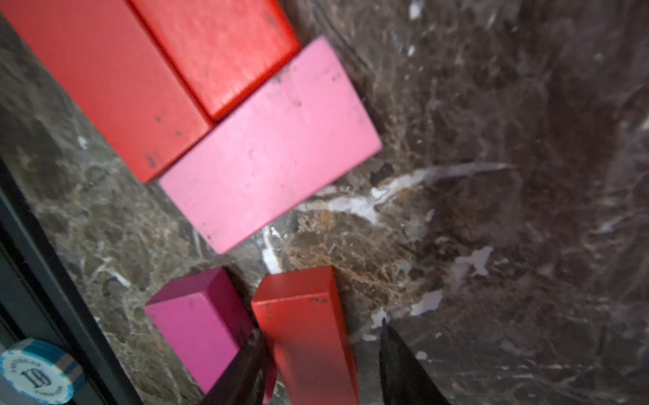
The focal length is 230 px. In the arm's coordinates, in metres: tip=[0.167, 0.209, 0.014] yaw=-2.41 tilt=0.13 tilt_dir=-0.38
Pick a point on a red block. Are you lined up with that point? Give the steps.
Red block: pixel (305, 343)
Spot straight below the gripper: (323, 337)
Offset right in the image ≈ -0.006 m
Offset up in the image ≈ 0.005 m, ignoring height (the point only appears below the landing spot because of the viewpoint)
Image right, in the arm's axes = (cos(yaw), sin(yaw)) = (cos(-2.41), sin(-2.41)) = (-0.744, -0.668)
Image up, in the arm's axes = (-sin(yaw), cos(yaw)) = (0.668, -0.744)
Move = offset right × image right + offset up × image up = -0.006 × (-0.744, -0.668) + 0.005 × (0.668, -0.744) = (0.008, 0.000) m
New position = tip + move = (0.167, 0.209) + (0.008, 0.000) = (0.175, 0.209) m
Length of the move = √(0.008² + 0.000²) = 0.008 m
Lined up (within 0.02 m)? 0.008 < 0.02, so yes
